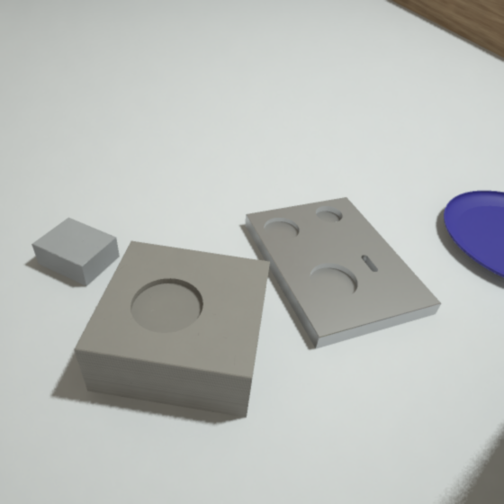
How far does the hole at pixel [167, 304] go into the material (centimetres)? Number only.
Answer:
0.5
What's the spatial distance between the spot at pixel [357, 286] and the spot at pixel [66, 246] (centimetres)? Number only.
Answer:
21.4
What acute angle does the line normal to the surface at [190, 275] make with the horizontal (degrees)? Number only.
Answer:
90
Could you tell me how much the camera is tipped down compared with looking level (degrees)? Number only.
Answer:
42
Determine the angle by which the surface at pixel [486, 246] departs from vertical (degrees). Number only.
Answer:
90
